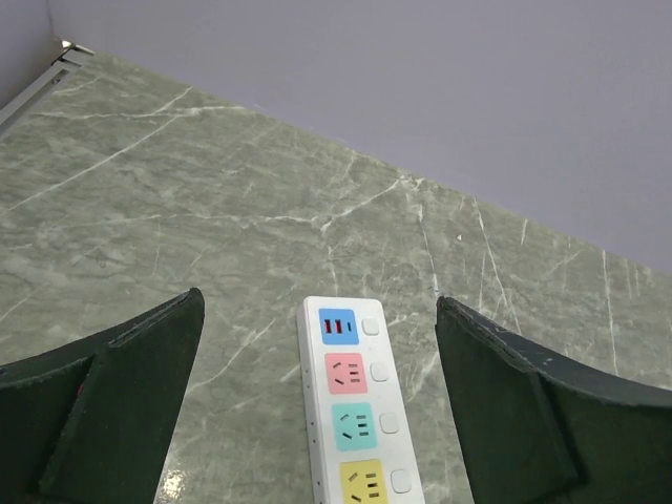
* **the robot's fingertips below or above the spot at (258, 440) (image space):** Above.
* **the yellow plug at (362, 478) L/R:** Right.
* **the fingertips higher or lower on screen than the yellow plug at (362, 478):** Higher.
